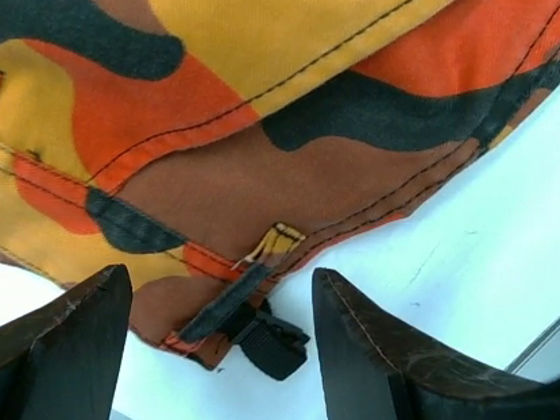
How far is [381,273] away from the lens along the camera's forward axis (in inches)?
7.29

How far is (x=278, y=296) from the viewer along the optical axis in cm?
19.2

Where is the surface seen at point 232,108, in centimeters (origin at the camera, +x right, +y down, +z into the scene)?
(-1.3, -2.8, 14.6)

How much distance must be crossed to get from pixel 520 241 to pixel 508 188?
1.9cm

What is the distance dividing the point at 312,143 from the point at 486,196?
0.197 ft

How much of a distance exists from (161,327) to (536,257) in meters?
0.128

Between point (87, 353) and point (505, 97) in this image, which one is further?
point (505, 97)

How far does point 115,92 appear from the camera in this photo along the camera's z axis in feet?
0.471

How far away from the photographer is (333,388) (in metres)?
0.117

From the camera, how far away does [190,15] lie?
0.422ft

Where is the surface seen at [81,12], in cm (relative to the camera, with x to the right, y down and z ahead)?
(-4.9, -4.9, 12.8)

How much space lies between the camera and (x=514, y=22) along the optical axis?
0.468 feet

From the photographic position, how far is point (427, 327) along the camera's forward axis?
19.1 cm

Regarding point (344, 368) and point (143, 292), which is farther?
point (143, 292)

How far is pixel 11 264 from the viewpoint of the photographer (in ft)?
0.611

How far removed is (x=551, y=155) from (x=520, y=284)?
0.044 metres

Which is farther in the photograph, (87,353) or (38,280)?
(38,280)

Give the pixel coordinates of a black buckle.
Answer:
[269,338]
